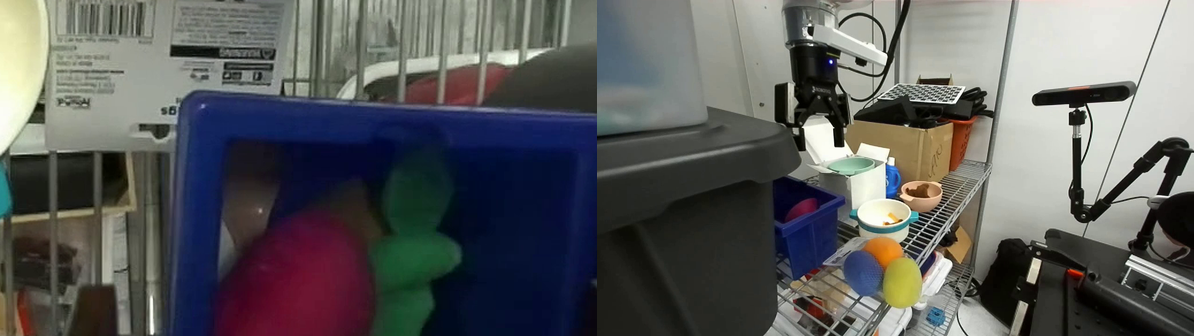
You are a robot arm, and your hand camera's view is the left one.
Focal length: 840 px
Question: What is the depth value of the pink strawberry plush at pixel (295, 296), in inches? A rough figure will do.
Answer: about 13 inches

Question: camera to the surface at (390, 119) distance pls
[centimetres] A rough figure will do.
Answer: about 26 centimetres

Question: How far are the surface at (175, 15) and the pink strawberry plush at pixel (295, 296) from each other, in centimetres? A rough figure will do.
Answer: about 12 centimetres

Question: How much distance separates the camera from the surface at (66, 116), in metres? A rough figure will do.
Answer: about 0.35 metres

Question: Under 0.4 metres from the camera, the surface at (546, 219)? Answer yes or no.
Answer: yes

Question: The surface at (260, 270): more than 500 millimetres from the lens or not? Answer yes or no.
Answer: no

